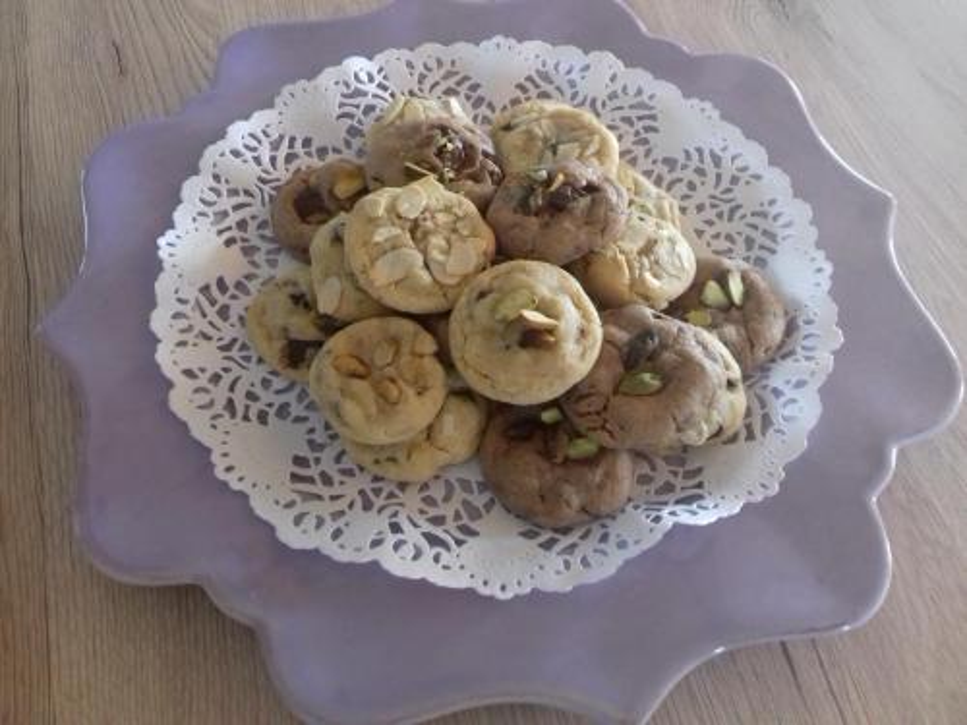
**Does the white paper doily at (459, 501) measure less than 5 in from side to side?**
no

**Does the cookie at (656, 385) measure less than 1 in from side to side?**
no

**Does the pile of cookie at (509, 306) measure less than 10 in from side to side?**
yes

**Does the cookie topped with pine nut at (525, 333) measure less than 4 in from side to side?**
yes

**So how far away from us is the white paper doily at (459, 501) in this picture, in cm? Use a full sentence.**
The camera is separated from the white paper doily at (459, 501) by 51.4 cm.

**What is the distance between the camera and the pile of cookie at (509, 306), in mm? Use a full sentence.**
The pile of cookie at (509, 306) has a depth from the camera of 495 mm.

